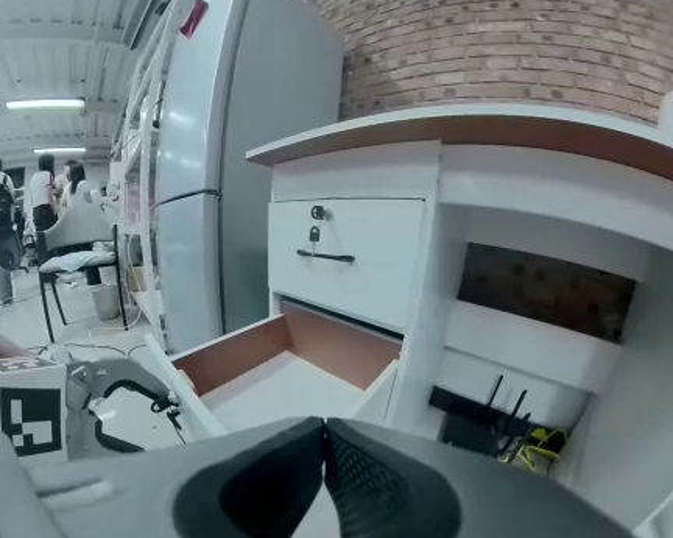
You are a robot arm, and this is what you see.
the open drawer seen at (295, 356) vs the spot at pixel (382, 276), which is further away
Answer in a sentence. The open drawer seen at (295, 356), it's more distant.
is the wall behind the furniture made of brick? Yes, it's a brick wall.
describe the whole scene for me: A white desk with drawers stands against a brick wall next to a tall grey fridge, and its lower drawer is pulled out and looks empty. Black gripper fingers are at the bottom of the view. On the left there's a chair, shelving and a few people farther back in the room.
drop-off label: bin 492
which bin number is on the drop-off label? bin 492
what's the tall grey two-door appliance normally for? keeping food and drinks cold
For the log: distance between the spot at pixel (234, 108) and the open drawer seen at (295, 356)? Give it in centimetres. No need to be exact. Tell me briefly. Best guess: 66 centimetres.
